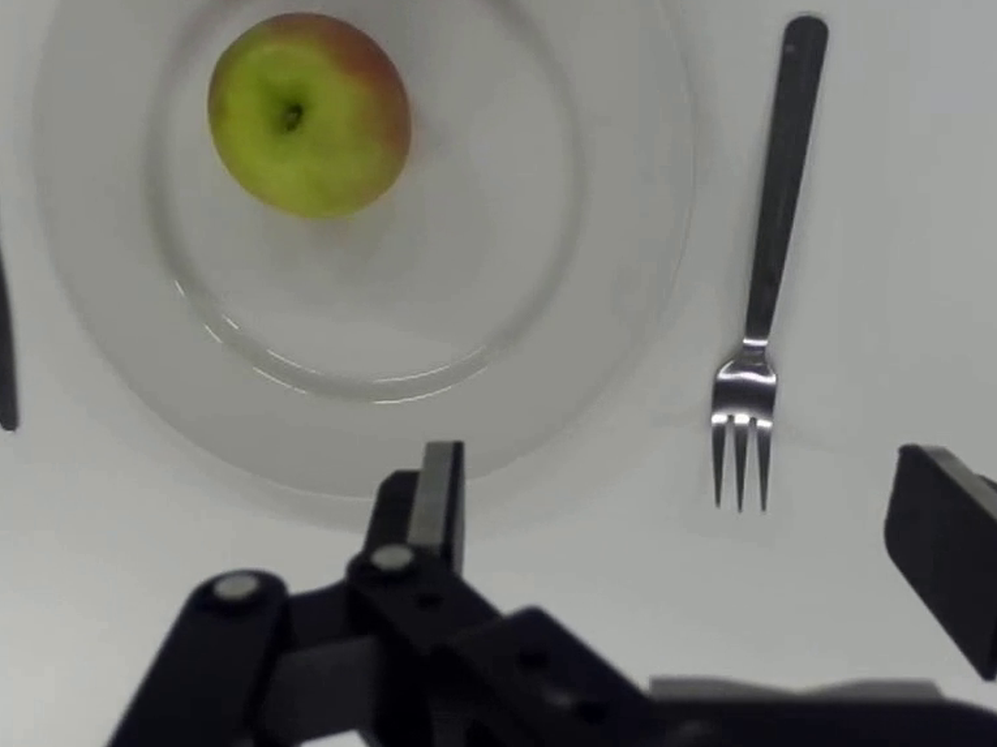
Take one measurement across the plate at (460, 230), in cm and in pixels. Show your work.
Physical span ~ 25.5 cm
Edges: (39, 201), (691, 201)
Apparent span = 691 - 39 = 652 px
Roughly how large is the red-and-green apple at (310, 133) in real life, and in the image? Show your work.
Physical span ~ 6.7 cm
Edges: (310, 13), (310, 218)
Apparent span = 218 - 13 = 205 px
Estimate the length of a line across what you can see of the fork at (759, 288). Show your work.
Physical span ~ 18.8 cm
Edges: (733, 494), (794, 19)
Apparent span = sqrt((794 - 733)**2 + (494 - 19)**2) = 479 px
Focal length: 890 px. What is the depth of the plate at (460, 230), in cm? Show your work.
Depth = focal length * physical span / apparent span = 890 * 25.5 / 652 = 34.8 cm
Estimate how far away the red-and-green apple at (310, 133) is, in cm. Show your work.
Depth = focal length * physical span / apparent span = 890 * 6.7 / 205 = 29.1 cm
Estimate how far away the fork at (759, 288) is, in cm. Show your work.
Depth = focal length * physical span / apparent span = 890 * 18.8 / 479 = 34.9 cm
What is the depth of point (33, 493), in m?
0.410
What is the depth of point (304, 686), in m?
0.107
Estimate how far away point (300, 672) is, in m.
0.106
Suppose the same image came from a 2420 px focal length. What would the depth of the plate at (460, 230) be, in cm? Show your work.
Depth = focal length * physical span / apparent span = 2420 * 25.5 / 652 = 94.6 cm
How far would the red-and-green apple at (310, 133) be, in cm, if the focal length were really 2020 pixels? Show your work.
Depth = focal length * physical span / apparent span = 2020 * 6.7 / 205 = 66.0 cm
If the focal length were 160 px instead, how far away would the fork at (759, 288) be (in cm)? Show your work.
Depth = focal length * physical span / apparent span = 160 * 18.8 / 479 = 6.3 cm
